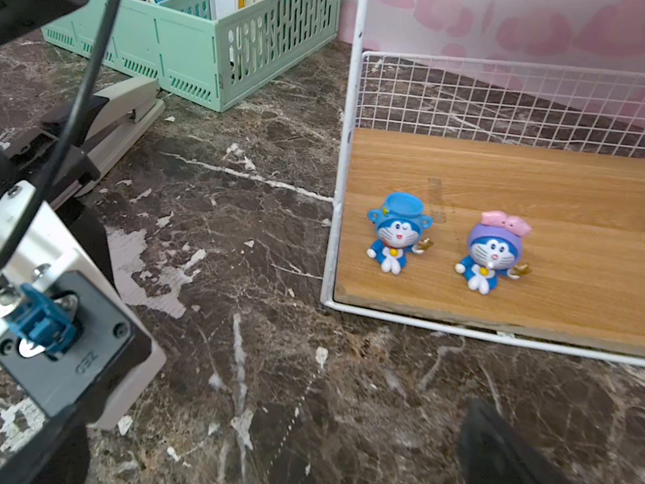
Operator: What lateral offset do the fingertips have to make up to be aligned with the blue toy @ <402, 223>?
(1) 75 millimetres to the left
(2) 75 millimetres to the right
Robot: (2)
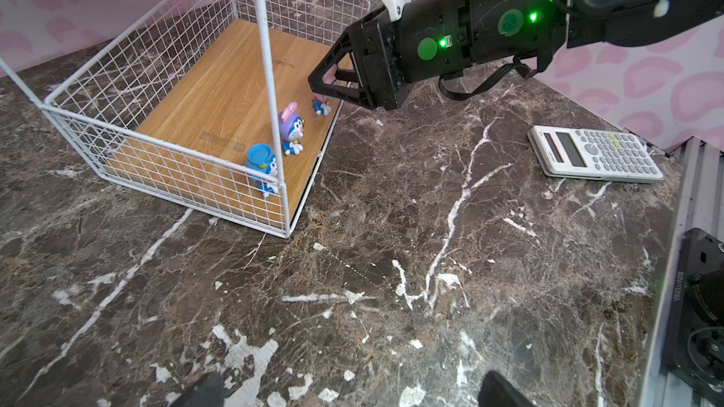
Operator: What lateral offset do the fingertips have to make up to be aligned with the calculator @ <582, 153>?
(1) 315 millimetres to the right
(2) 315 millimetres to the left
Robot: (1)
